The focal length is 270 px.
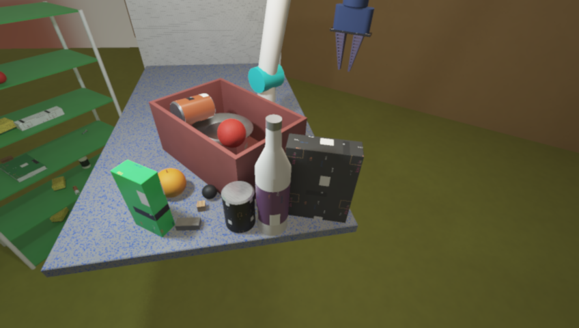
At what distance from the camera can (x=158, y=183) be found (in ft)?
1.89

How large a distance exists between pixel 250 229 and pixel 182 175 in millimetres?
235

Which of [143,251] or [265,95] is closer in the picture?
[143,251]

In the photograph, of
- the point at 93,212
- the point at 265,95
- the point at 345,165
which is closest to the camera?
the point at 345,165

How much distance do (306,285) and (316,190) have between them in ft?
3.59

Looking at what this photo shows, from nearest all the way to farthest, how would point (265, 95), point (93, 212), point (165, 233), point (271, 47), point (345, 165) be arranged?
point (345, 165), point (165, 233), point (93, 212), point (271, 47), point (265, 95)

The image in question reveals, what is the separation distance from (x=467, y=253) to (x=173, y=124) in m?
1.90

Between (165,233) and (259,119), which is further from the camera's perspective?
(259,119)

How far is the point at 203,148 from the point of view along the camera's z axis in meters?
0.69

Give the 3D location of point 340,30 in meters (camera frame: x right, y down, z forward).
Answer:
(0.123, -0.322, 0.663)

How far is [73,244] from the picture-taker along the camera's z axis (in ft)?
2.03

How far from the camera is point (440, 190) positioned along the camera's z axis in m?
2.20

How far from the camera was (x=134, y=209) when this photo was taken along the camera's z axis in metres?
0.62

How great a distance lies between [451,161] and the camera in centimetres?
250.6

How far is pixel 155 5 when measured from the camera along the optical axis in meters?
1.28

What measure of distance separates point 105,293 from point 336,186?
1506mm

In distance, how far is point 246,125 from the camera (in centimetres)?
84.6

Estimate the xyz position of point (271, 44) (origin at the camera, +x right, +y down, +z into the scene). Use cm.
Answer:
(-5.5, -36.6, 83.9)

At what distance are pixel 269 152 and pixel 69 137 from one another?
70.18 inches

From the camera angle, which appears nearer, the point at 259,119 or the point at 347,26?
the point at 347,26

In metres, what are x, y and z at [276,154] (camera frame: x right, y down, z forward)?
(-0.024, -0.018, 0.531)

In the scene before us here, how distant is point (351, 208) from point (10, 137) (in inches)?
76.99

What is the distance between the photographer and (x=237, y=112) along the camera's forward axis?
96.0 cm
